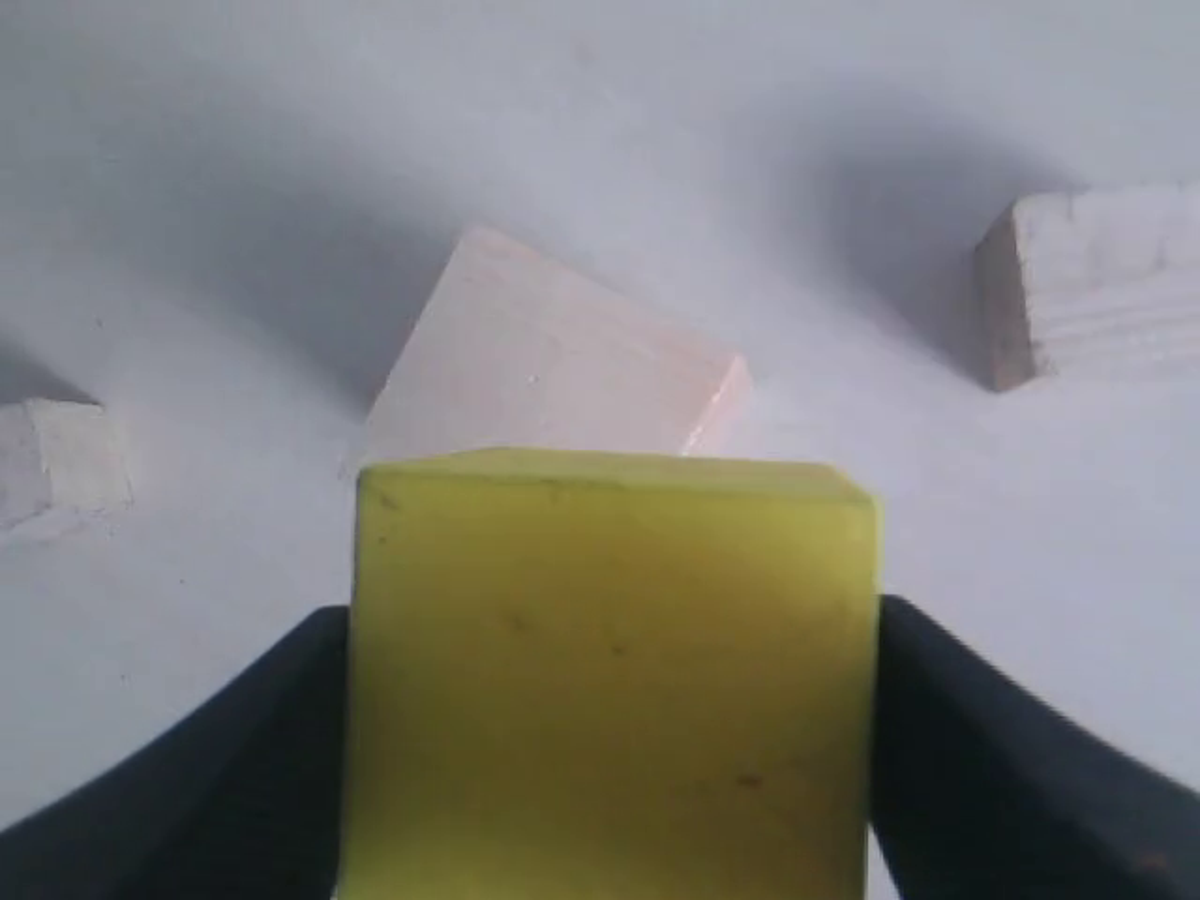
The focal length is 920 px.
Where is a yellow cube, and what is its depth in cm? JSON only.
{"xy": [614, 651], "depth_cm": 9.3}
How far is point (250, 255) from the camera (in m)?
0.349
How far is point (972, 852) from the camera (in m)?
0.082
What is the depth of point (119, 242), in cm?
36.1
